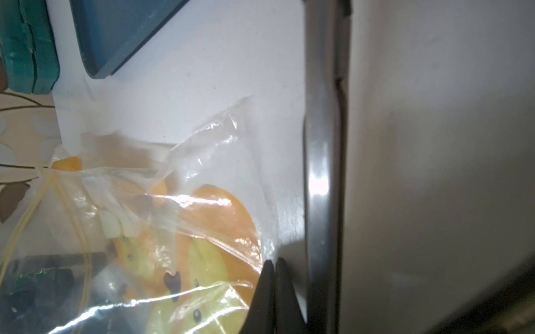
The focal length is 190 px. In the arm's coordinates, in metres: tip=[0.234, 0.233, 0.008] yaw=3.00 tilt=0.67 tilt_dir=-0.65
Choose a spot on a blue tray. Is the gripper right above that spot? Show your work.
Blue tray: pixel (116, 26)
Where the gripper would land: (277, 265)
Gap right in the image ≈ -0.150 m
Gap up in the image ≈ 0.143 m
Image right, in the arm's axes = (cos(yaw), sin(yaw)) = (cos(3.00), sin(3.00)) = (-0.990, 0.141)
Image up, in the arm's axes = (-sin(yaw), cos(yaw)) = (-0.141, -0.990)
Move = gap right × image right + gap up × image up = -0.150 × (-0.990, 0.141) + 0.143 × (-0.141, -0.990) = (0.128, -0.163) m
New position = tip + move = (0.234, 0.233) + (0.128, -0.163) = (0.362, 0.070) m
Length of the move = √(0.128² + (-0.163)²) = 0.207 m
Lined up (within 0.02 m)? 0.207 ≥ 0.02, so no
